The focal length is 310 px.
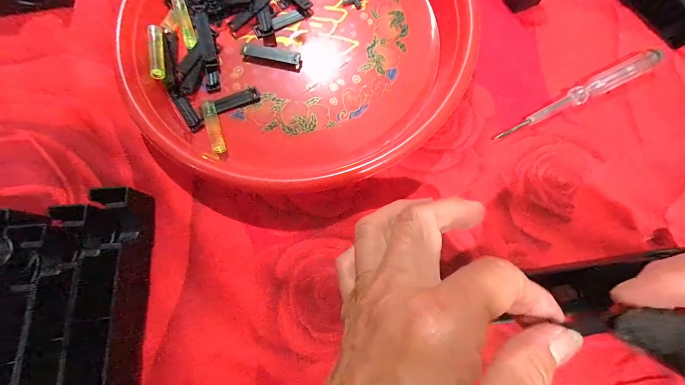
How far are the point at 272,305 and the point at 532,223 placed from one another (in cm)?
17.9

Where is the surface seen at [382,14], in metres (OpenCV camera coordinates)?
(0.032, -0.143, 0.246)

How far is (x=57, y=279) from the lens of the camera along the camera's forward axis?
189 millimetres

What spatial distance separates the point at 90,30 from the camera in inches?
9.91

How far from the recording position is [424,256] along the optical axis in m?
0.137

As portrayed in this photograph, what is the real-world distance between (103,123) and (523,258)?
0.314 m

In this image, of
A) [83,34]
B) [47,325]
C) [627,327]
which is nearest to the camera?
[627,327]

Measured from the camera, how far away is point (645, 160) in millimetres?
214

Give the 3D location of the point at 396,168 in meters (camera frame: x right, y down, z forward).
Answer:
(0.038, -0.017, 0.214)

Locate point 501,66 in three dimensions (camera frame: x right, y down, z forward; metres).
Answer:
(0.121, -0.096, 0.234)

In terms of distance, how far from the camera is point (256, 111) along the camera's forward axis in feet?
0.746

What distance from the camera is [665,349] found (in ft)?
0.386

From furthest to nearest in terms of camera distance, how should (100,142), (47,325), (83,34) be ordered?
1. (83,34)
2. (100,142)
3. (47,325)

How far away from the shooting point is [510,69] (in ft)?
0.766

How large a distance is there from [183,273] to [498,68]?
270 mm

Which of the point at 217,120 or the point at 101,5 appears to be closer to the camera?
the point at 217,120

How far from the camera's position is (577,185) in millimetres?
211

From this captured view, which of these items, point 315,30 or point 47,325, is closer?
point 47,325

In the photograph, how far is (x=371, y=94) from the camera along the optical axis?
9.03 inches

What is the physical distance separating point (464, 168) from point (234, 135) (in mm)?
166

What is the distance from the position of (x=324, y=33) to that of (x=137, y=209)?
187 mm

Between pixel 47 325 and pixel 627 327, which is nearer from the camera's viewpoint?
pixel 627 327

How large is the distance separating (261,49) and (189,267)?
170 mm
